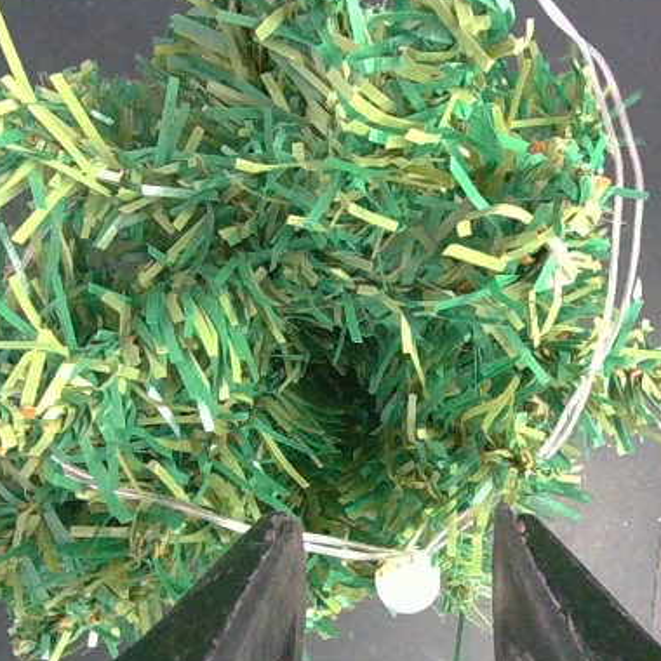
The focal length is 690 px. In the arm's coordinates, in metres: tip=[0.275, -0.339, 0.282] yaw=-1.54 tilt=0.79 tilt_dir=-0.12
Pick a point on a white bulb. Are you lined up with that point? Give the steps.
White bulb: at (409, 581)
Going straight down, the gripper lands at: (365, 548)
Gap right in the image ≈ 0.011 m
Gap up in the image ≈ -0.007 m
Image right, in the arm's axes = (cos(yaw), sin(yaw)) = (cos(-1.54), sin(-1.54)) = (0.031, -1.000)
Image up, in the arm's axes = (-sin(yaw), cos(yaw)) = (1.000, 0.031)
Move = gap right × image right + gap up × image up = 0.011 × (0.031, -1.000) + (-0.007) × (1.000, 0.031) = (-0.007, -0.011) m
New position = tip + move = (0.275, -0.339) + (-0.007, -0.011) = (0.268, -0.350) m
Distance to move = √((-0.007)² + (-0.011)²) = 0.013 m
Lined up (within 0.02 m)? 0.013 < 0.02, so yes
